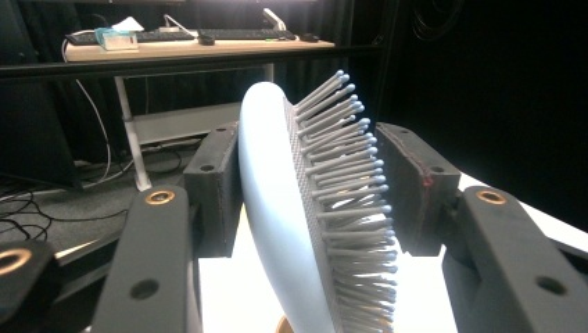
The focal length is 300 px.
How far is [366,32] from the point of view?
1426mm

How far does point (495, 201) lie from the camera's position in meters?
0.07

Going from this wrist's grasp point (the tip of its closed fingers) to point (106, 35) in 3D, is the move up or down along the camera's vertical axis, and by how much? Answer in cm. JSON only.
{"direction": "up", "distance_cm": 41.6}

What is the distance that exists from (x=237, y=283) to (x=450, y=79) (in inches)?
49.99

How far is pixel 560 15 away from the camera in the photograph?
35.35 inches

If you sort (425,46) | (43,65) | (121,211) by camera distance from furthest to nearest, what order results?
(121,211)
(425,46)
(43,65)

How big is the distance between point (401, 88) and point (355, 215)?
1.51 m

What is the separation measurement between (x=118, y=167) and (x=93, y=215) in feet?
1.03

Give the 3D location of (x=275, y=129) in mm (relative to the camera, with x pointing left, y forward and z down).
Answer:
(6, 93, -12)

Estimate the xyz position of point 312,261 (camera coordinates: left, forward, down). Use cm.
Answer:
(-0.5, 8.3, 2.6)

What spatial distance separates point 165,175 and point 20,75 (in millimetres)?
1051

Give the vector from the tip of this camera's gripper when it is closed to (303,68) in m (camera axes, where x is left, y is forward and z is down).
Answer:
(-0.054, 2.042, -0.699)

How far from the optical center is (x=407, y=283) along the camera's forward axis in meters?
0.31

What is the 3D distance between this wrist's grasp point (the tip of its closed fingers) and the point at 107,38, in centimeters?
111.6

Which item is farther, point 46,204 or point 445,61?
point 46,204

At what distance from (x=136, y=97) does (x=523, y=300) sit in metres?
1.67

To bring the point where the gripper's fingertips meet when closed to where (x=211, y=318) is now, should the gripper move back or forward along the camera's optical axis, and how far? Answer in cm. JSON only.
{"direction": "forward", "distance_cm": 15.9}

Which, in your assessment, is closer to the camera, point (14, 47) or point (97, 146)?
point (14, 47)

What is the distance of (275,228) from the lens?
8.4 centimetres

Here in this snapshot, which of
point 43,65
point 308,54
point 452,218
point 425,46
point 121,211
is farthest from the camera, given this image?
point 121,211

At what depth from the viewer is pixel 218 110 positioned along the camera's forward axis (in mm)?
1657

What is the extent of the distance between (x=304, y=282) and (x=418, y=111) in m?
1.47

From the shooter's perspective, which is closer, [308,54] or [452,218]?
[452,218]

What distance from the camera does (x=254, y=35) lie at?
4.432 feet

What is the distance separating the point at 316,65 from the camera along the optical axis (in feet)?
7.22

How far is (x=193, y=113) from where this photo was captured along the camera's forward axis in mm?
1590

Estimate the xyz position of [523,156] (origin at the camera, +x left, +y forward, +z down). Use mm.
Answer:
(-816, 1065, -40)
